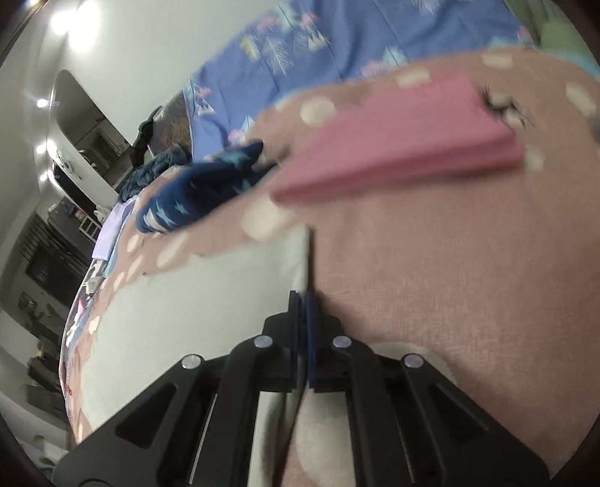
Would you say the point at [471, 99] or the point at [131, 194] is farther from the camera?
the point at [131, 194]
Would you say the point at [315, 382] or the point at [184, 318] is farther from the camera?
the point at [184, 318]
Would you say the point at [299, 217] or the point at [254, 216] is farther from the camera?
the point at [254, 216]
Along the viewing direction, how far away is the point at [330, 221]?
approximately 0.149 m
Give the 3D distance separating the point at [299, 217] and the point at [254, 216].
approximately 0.059 m
